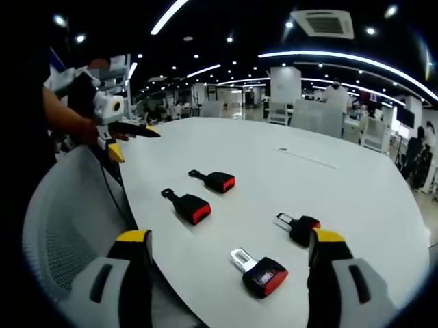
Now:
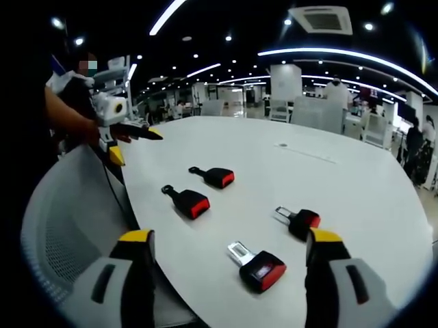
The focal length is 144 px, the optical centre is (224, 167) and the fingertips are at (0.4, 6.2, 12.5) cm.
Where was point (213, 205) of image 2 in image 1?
[214, 210]
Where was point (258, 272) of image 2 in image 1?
[261, 278]
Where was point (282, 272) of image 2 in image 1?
[284, 278]
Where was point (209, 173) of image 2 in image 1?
[209, 177]
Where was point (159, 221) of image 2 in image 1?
[159, 226]
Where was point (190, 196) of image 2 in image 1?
[191, 201]
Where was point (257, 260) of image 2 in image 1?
[260, 266]
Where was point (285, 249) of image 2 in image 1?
[287, 255]
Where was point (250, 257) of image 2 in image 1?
[252, 263]
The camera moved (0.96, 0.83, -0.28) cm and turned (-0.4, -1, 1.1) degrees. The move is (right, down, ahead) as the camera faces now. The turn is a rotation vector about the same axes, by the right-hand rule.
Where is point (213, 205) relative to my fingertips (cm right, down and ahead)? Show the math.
In image 1: (214, 210)
Lens distortion: small
With the camera's turn undone = (214, 210) rotated by (0.4, 1, -1.1) degrees = (217, 209)
Shift in x = 217 − 213 = 4 px, too small to triangulate
Depth by eye ≈ 29.8 cm
Right of the camera ≈ -2.4 cm
Down from the camera ≈ 8.0 cm
From the fingertips = (right, down, depth) − fingertips = (-2.4, 8.0, 29.8) − (0.4, 6.2, 12.5) = (-2.8, 1.8, 17.3) cm
Between the fingers? no
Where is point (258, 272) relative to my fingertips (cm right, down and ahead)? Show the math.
In image 1: (261, 278)
Lens distortion: too large to triangulate
Depth by eye ≈ 13.7 cm
Right of the camera ≈ 4.1 cm
Down from the camera ≈ 12.8 cm
From the fingertips = (right, down, depth) − fingertips = (4.1, 12.8, 13.7) − (0.4, 6.2, 12.5) = (3.7, 6.6, 1.2) cm
Between the fingers? no
